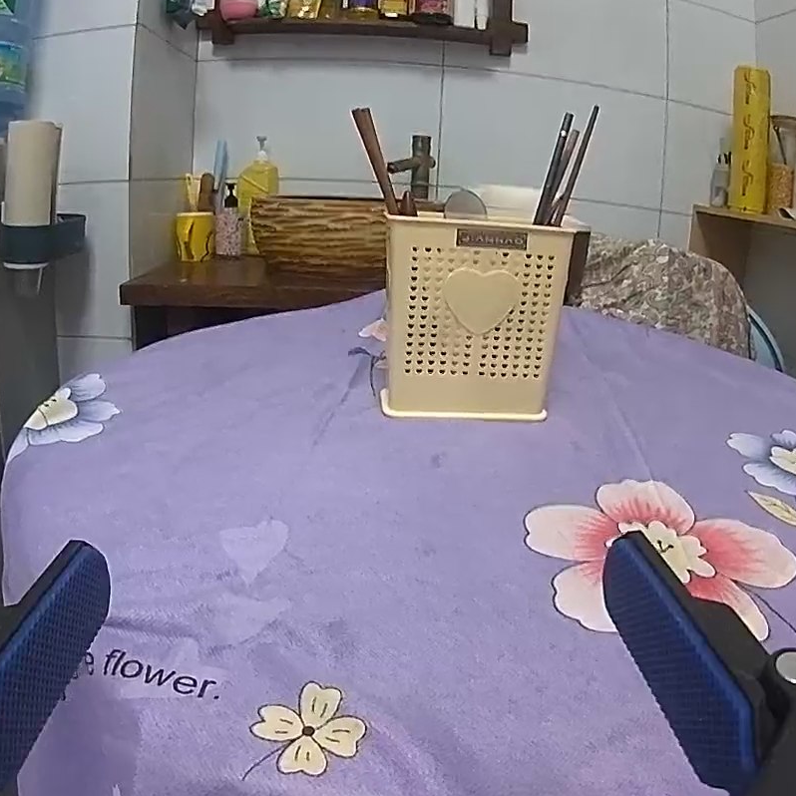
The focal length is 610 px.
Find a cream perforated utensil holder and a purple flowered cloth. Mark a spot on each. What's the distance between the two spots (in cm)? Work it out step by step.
Cream perforated utensil holder: pixel (475, 293), depth ~ 44.4 cm
Purple flowered cloth: pixel (358, 734), depth ~ 18.7 cm
Difference across the image ~ 20.1 cm
Depth difference = 44.4 - 18.7 = 25.7 cm
Total distance = sqrt(difference across the image**2 + depth difference**2) = sqrt(20.1**2 + 25.7**2) = 32.6 cm
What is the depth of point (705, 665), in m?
0.067
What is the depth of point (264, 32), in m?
1.278
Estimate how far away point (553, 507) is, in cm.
34.7
